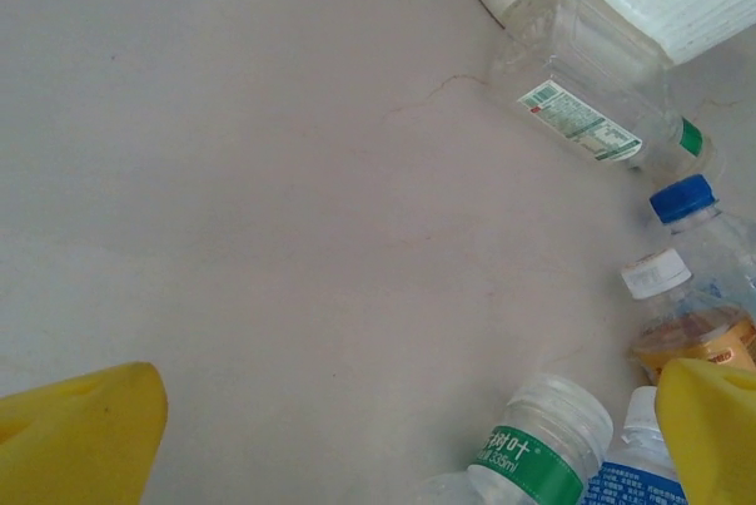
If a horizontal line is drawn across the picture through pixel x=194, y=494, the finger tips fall above it.
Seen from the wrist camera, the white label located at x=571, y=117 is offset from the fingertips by 3.6 inches to the right.
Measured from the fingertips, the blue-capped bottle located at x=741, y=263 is 9.7 inches away.
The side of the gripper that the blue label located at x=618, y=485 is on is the right.
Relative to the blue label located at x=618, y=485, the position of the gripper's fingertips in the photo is higher.
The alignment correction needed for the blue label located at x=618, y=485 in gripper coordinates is 3.2 inches to the right and 4.2 inches down.
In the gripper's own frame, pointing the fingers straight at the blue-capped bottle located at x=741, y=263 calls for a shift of 7.1 inches to the right and 2.8 inches down.
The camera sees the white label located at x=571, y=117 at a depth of 10.7 inches.
